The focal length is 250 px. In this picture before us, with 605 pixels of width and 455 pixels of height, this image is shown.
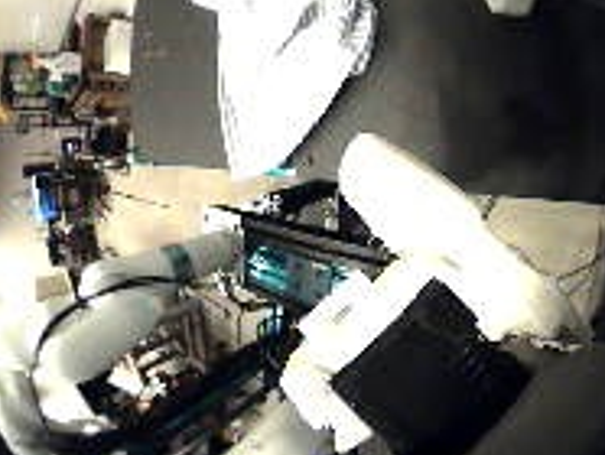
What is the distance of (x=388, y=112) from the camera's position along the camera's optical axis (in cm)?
25.6

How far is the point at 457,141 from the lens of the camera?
229 millimetres

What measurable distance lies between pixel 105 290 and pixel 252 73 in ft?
1.278

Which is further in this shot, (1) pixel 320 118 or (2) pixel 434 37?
(1) pixel 320 118

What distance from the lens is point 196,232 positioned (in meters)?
1.910

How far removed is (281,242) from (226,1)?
1.542 ft

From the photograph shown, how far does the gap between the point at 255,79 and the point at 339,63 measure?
143 millimetres

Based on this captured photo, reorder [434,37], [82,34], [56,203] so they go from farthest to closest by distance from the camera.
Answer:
[56,203], [82,34], [434,37]

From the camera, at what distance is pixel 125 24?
2.392 feet

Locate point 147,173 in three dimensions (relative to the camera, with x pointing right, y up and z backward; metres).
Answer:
(-1.624, 0.508, -2.240)

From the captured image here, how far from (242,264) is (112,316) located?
311 millimetres

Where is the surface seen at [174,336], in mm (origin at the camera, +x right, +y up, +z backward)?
(-1510, -1442, -2786)

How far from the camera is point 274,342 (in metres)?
0.644

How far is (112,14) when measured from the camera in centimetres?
81.1

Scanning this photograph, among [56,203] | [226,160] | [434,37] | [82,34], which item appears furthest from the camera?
[56,203]

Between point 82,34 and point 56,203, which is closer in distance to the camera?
point 82,34

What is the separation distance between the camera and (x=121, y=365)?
1.367 m

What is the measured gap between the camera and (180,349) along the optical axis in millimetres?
2774

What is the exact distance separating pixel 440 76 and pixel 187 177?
6.448ft

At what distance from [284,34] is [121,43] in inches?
45.00

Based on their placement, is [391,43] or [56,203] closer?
[391,43]

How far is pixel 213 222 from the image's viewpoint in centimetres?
57.6

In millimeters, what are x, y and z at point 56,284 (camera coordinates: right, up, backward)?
(-4917, -1581, -3630)
